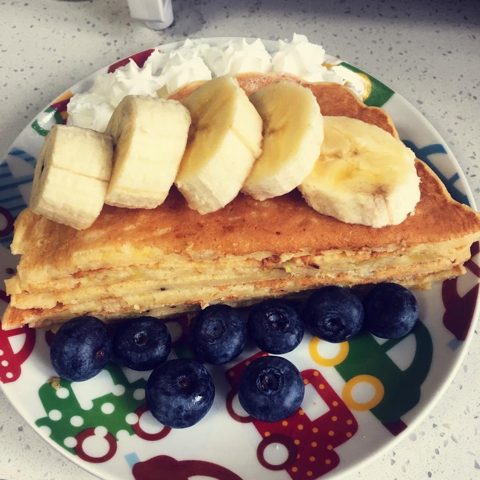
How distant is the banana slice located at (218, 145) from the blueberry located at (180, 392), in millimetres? Somewhere around 65 millimetres.
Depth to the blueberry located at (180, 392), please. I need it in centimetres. Somewhere near 18.5 centimetres.
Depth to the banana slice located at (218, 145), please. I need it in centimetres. About 17.6 centimetres from the camera.
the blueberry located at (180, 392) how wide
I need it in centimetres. I'd say 1.8 centimetres.
